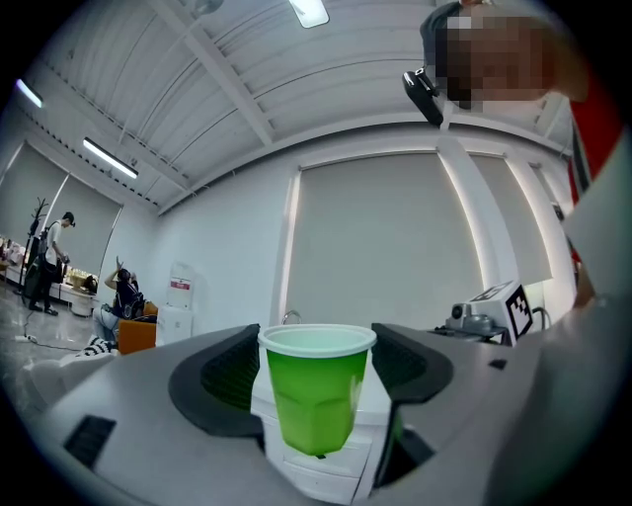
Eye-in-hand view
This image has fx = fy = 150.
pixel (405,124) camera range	1.20 m.
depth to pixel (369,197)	1.27 m.
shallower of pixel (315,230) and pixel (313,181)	Pixel (315,230).
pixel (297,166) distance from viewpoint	1.63 m.
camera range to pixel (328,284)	1.13 m.
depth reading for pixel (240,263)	1.28 m.
